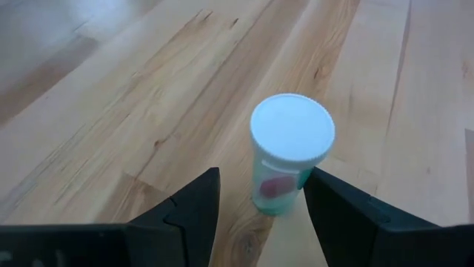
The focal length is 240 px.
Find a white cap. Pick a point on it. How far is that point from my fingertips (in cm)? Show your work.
Where the fingertips would meet: at (261, 177), depth ≈ 11.0 cm
White cap: at (288, 141), depth ≈ 7.3 cm
Forward = object depth - fingertip depth = 7.3 - 11.0 = -3.7 cm
Right of the fingertips ≈ 0.5 cm
Down from the fingertips ≈ -1.7 cm
Straight-line distance = sqrt(forward^2 + right^2 + down^2) = sqrt((-3.7)^2 + 0.5^2 + (-1.7)^2) = 4.1 cm
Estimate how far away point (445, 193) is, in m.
0.128
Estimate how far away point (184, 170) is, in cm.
13.5
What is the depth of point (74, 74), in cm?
17.7
